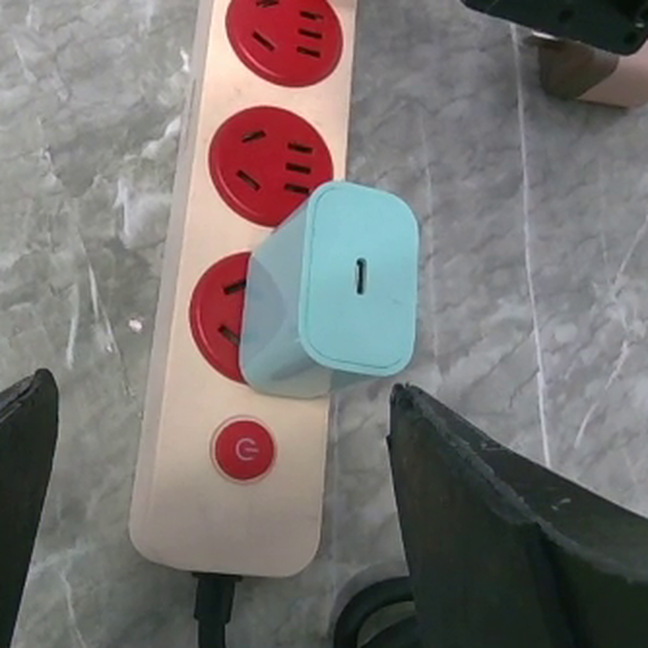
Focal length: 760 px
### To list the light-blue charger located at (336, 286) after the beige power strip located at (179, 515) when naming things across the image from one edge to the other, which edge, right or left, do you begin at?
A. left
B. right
A

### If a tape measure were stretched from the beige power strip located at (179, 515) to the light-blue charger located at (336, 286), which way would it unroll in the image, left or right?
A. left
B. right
B

